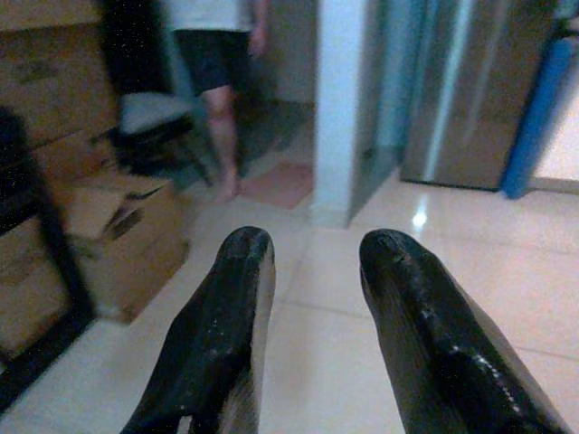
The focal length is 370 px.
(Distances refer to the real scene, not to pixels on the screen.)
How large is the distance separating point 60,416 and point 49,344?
18.4cm

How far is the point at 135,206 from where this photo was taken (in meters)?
1.002

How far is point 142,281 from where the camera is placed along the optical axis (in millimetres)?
1078

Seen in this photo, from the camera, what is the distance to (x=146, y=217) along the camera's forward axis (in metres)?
1.048

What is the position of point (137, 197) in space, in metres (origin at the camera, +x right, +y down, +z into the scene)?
(-0.421, -0.044, 1.016)

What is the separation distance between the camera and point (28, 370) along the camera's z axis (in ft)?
2.928

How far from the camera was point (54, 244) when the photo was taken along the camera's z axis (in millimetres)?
920

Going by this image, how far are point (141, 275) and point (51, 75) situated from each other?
2.020 ft

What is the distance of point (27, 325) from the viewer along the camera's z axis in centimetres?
90.4

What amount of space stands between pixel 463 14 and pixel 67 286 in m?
1.548

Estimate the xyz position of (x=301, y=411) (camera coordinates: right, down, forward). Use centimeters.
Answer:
(2.8, 45.6, 83.9)

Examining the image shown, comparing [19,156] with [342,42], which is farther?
[342,42]

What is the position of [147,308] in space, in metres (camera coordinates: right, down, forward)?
(-0.433, 0.290, 1.110)

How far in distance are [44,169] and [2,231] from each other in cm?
27.1

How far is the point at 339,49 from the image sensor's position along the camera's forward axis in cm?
112.0

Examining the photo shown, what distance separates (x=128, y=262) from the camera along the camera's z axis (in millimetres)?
1010

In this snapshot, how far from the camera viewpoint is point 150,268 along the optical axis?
3.620 feet

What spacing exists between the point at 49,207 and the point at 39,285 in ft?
0.662

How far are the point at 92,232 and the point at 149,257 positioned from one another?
0.214 m
